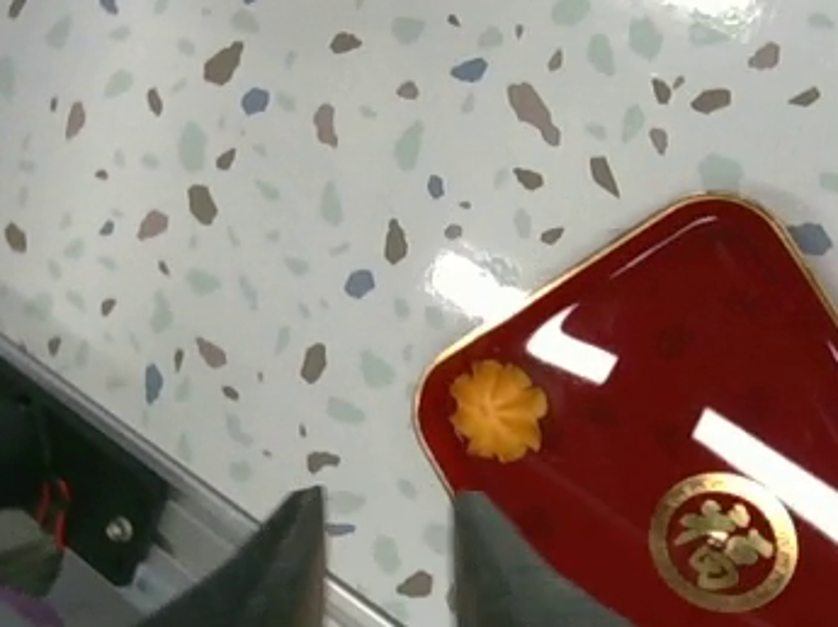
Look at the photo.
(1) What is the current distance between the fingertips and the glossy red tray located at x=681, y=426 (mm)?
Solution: I'd put it at 250 millimeters.
